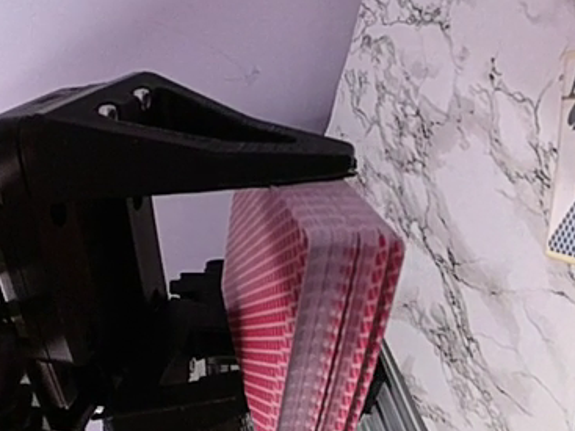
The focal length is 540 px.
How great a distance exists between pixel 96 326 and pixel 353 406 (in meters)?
0.082

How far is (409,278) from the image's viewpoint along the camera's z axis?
0.373 m

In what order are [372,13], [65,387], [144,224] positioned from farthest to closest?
[372,13]
[144,224]
[65,387]

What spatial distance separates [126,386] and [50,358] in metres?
0.028

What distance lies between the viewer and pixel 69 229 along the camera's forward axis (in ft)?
0.448

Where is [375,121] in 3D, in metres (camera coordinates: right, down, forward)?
(0.074, -0.080, 0.451)

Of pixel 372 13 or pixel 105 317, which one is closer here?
pixel 105 317

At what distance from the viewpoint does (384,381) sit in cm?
40.3

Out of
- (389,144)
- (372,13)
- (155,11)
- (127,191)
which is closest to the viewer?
(127,191)

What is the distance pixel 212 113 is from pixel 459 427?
24.5cm

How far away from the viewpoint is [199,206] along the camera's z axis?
681 millimetres

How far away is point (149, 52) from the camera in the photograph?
1.795 feet

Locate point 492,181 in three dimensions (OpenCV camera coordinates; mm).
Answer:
(114, -20, 286)

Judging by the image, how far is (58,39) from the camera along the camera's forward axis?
51.7 cm

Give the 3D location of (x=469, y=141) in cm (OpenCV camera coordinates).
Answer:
(10.9, -4.5, 31.0)

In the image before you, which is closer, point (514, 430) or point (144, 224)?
point (144, 224)

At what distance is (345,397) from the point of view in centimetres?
11.1

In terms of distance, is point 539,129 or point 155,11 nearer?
point 539,129

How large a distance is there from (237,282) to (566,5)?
207 mm

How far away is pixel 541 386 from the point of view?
0.757ft

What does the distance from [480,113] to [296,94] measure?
32.9 centimetres

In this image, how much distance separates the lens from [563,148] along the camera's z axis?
0.670 ft

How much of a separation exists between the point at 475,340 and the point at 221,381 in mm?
187
